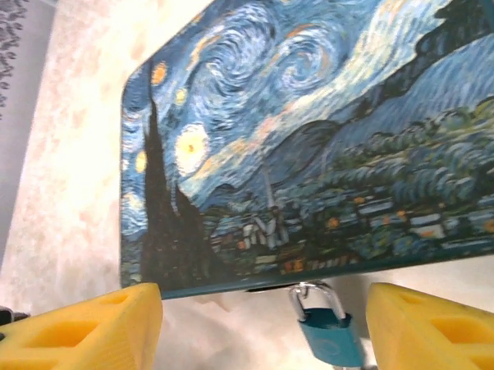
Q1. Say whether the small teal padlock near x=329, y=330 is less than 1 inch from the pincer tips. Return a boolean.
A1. false

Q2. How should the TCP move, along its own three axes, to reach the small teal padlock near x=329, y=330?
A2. right by 1.1 inches, down by 1.9 inches, forward by 1.1 inches

